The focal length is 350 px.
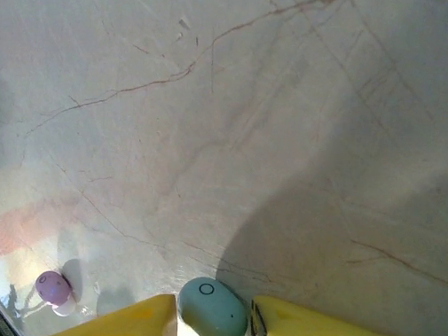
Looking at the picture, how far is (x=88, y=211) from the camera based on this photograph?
147 mm

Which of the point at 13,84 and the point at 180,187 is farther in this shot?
the point at 13,84

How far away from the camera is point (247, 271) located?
91 mm

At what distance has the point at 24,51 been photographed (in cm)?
14.3

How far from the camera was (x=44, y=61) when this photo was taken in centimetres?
13.4

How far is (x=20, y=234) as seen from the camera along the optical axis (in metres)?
0.234

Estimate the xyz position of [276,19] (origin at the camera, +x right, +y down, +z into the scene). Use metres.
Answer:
(0.010, -0.028, 0.066)

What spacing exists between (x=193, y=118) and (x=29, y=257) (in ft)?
0.686

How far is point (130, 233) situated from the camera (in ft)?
0.419

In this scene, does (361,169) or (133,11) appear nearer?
(361,169)

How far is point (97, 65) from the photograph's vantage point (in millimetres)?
110

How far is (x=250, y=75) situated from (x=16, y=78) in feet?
0.433

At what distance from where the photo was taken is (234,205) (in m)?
0.088

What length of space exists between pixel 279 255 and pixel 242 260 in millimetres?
13

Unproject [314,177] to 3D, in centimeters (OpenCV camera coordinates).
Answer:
(1.8, 0.2, 7.1)

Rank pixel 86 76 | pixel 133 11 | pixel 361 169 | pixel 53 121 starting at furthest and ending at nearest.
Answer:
pixel 53 121 > pixel 86 76 > pixel 133 11 > pixel 361 169

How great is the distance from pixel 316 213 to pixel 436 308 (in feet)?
0.087
